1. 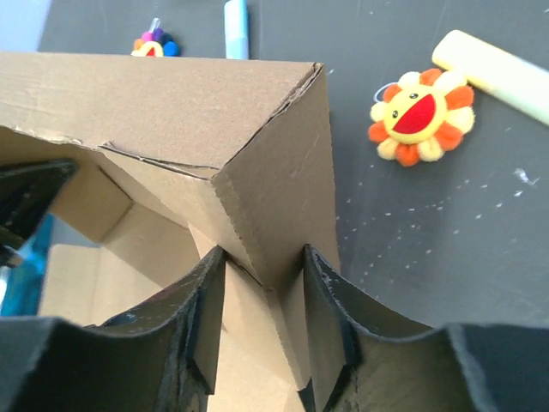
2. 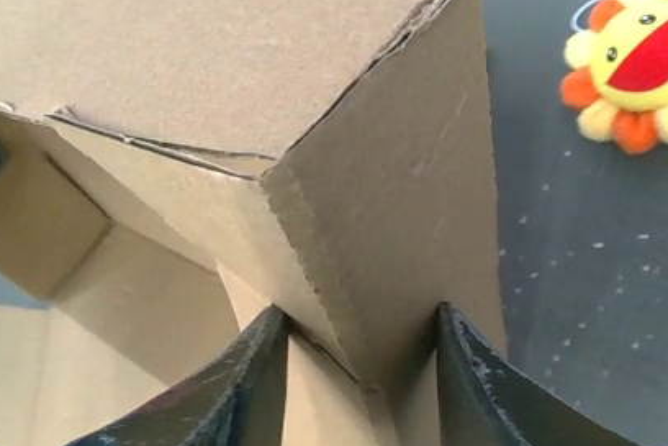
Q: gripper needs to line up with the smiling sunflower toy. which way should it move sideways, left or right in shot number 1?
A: right
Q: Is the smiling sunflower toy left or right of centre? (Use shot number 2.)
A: right
